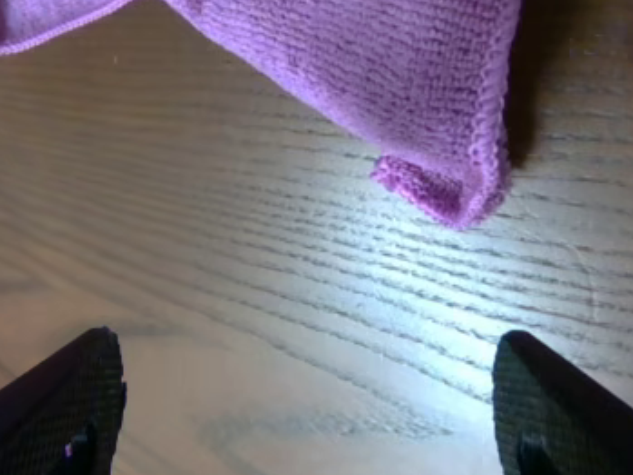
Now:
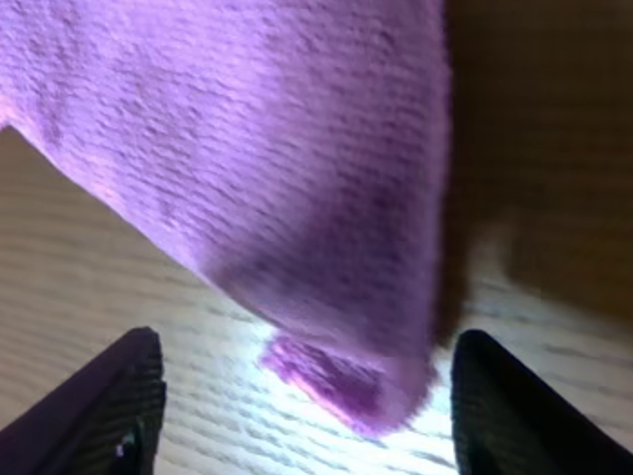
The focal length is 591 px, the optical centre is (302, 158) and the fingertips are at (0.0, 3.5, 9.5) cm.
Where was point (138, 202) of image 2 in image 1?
[268, 55]
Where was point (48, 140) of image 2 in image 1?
[191, 7]
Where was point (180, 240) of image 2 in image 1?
[303, 84]
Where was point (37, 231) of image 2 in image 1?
[187, 100]
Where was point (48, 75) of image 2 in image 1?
out of view
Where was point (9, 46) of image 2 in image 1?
out of view
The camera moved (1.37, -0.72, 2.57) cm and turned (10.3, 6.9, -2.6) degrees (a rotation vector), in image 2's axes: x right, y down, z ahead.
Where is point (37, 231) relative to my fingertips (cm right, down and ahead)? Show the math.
Same point in image 1: (187, 100)
Lens distortion: small
Corrected for the turn = (187, 100) rotated by (-10.3, -6.9, 2.6) degrees = (112, 200)
Disparity in x = 112 − 37 = 75 px
Pixels from centre = 112 − 302 = -190 px
Depth = (focal length × move right − pixels from centre × move ahead) / disparity = (591 × 1.37 − (-190) × 2.57) / 75 = (809.67 − (-488.3)) / 75 = 1297.97 / 75 = 17.3 cm
Right of the camera = (x − centre x) × depth / focal length = (37 − 302) × 17.3 / 591 = -7.8 cm
Down from the camera = (y − centre y) × depth / focal length = (231 − 158) × 17.3 / 591 = 2.1 cm
Offset = (right, down, depth) − fingertips = (-7.8, 2.1, 17.3) − (0.0, 3.5, 9.5) = (-7.8, -1.4, 7.8) cm
Between the fingers? no
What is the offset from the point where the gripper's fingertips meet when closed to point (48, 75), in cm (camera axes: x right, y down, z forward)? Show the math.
Same point in image 1: out of view, so can't triangulate
Depth by eye ≈ 13.1 cm
Right of the camera = (x − centre x) × depth / focal length = (48 − 302) × 13.1 / 591 = -5.6 cm
Down from the camera = (y − centre y) × depth / focal length = (75 − 158) × 13.1 / 591 = -1.8 cm
Offset = (right, down, depth) − fingertips = (-5.6, -1.8, 13.1) − (0.0, 3.5, 9.5) = (-5.6, -5.3, 3.6) cm
Between the fingers? no
